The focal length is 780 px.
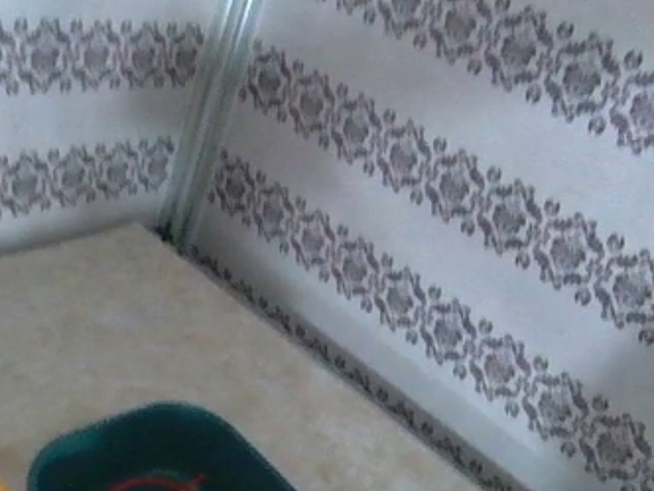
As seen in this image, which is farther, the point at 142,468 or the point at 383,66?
the point at 383,66

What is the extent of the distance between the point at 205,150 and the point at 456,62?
0.317m

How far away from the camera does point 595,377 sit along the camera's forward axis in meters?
0.703

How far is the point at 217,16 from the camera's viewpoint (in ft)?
2.740

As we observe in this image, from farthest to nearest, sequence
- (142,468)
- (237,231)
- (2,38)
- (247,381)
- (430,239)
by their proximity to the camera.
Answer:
(237,231) > (430,239) > (247,381) > (2,38) > (142,468)

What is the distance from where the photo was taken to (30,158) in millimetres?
736

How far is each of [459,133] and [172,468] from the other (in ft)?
1.292

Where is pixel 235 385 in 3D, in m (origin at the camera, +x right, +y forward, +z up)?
(-0.085, 0.709, -0.129)

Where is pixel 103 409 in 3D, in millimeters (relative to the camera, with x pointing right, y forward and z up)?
(-185, 621, -135)

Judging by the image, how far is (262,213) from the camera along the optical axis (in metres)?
0.890

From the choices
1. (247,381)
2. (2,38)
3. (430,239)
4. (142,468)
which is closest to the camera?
(142,468)

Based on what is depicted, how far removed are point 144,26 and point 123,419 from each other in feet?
1.364

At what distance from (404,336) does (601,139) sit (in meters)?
0.274

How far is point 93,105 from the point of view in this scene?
2.525ft

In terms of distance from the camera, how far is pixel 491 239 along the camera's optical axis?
2.414ft

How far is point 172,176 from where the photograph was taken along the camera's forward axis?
3.018 feet

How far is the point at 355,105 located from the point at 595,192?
24.7cm

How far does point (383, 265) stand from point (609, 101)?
267 millimetres

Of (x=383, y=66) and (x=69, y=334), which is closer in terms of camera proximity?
(x=69, y=334)

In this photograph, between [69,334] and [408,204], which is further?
[408,204]

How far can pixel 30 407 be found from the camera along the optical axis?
1.946 ft

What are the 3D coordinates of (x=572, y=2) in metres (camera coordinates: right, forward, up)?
(0.195, 0.655, 0.194)

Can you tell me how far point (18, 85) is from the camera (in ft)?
2.244
